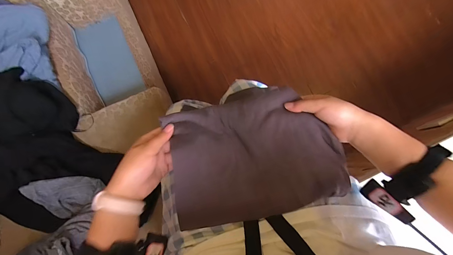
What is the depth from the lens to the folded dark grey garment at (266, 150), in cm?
35.5
